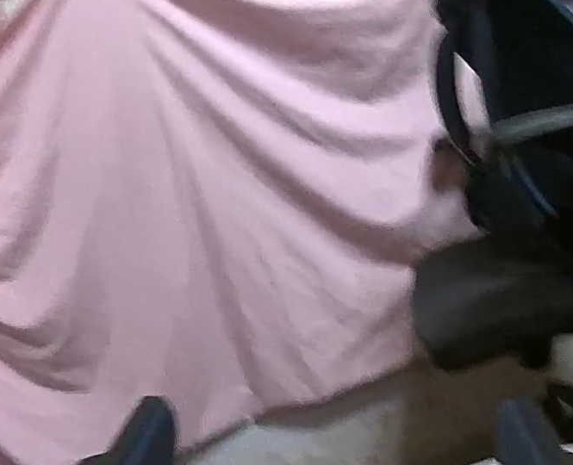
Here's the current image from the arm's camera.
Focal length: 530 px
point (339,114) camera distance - 42.0 in.
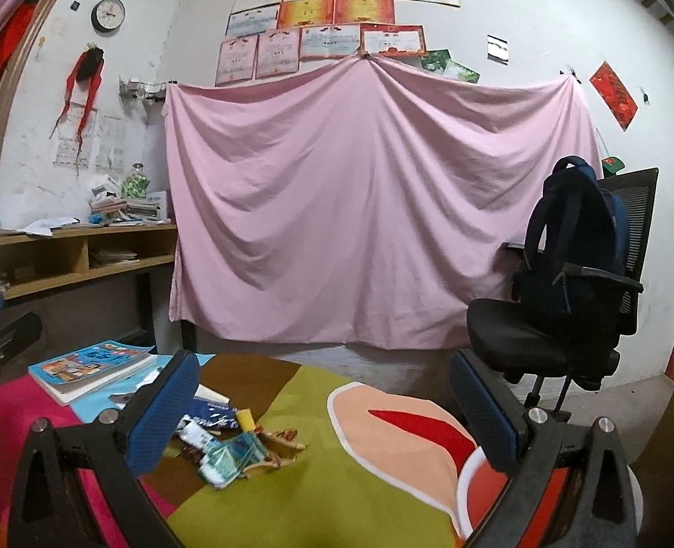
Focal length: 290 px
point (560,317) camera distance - 20.4 in.
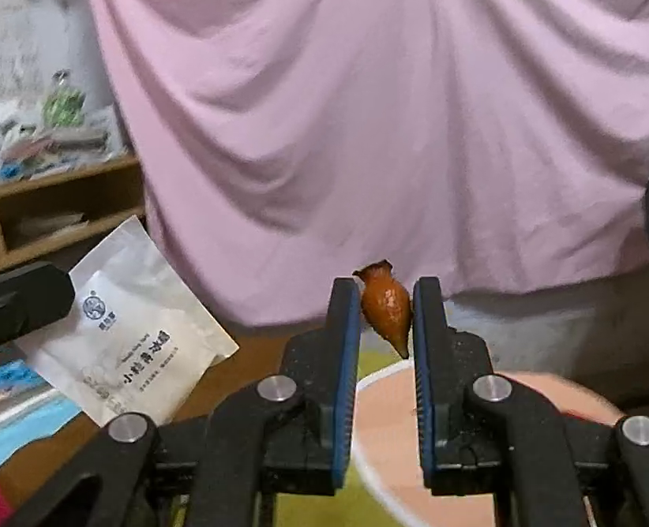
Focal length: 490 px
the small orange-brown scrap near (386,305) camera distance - 4.6 in.
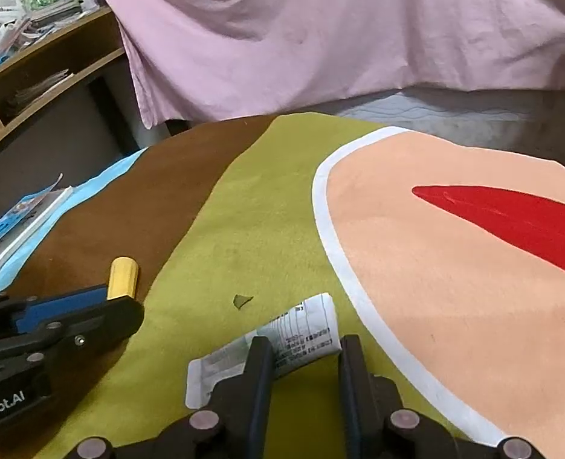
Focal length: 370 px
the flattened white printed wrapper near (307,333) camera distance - 4.5 in.
